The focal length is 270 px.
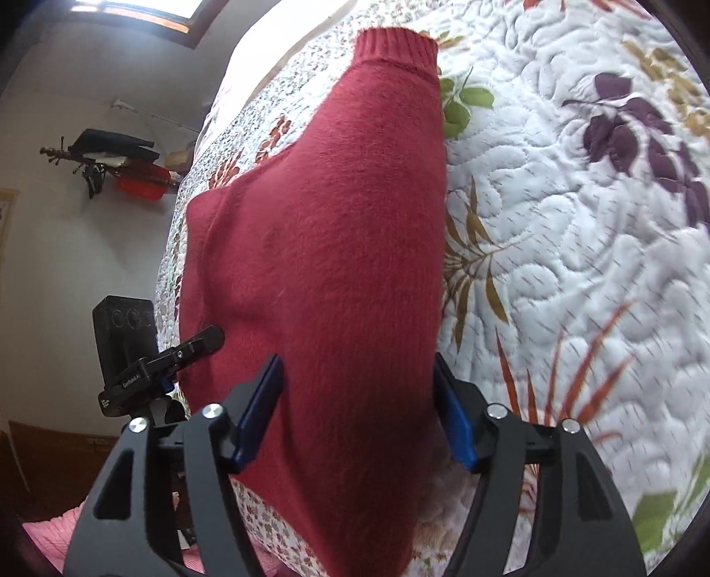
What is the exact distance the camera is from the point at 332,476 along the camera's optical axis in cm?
8.8

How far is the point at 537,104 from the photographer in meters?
0.098

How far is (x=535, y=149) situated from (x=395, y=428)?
0.465ft

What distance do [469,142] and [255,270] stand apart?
0.464ft

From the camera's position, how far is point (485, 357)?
11.3cm

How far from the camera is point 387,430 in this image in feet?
0.288

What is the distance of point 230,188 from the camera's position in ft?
0.619

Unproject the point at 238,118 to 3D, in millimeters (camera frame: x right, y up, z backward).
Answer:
(-269, 395, -489)

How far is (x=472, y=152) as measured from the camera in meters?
0.124

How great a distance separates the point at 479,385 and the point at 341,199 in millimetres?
102

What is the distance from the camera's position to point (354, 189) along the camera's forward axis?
0.301 ft

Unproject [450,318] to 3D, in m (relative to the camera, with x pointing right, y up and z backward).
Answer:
(0.046, -0.013, -0.127)

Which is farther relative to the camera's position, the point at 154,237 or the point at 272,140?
the point at 154,237

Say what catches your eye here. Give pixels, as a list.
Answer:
- ribbed hem (395, 49)

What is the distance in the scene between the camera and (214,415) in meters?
0.070

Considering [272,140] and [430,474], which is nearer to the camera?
[430,474]

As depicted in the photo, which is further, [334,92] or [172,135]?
[172,135]

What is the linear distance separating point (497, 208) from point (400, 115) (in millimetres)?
62
